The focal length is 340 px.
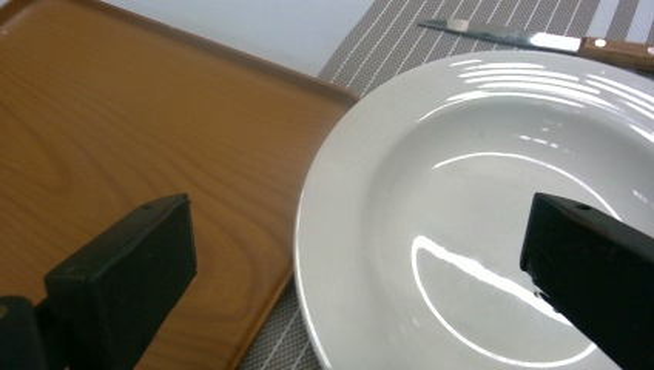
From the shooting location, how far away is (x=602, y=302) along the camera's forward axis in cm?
6.9

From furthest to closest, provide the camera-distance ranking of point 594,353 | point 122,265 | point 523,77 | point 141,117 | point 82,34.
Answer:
point 82,34 > point 141,117 > point 523,77 > point 594,353 > point 122,265

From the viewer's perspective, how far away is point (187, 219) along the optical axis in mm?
85

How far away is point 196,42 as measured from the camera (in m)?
0.267

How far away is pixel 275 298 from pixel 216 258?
4.3 cm

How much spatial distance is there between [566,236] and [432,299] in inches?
3.87

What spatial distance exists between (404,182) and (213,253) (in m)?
0.115

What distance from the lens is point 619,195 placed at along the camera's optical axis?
0.169 meters

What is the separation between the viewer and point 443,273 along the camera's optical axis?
16.9 centimetres

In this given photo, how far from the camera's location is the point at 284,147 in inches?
8.57

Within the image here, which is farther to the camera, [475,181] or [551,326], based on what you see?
[475,181]

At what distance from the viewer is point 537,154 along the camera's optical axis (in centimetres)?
18.4

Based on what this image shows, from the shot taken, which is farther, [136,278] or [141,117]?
[141,117]

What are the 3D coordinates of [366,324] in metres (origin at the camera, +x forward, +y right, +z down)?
(0.142, 0.017, 0.060)

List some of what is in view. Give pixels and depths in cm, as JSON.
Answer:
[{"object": "knife", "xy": [539, 42], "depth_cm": 23.1}]

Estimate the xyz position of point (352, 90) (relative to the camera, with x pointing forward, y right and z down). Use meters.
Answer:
(0.237, 0.018, -0.067)

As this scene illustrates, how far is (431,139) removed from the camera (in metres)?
0.187

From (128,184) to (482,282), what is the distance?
220 mm
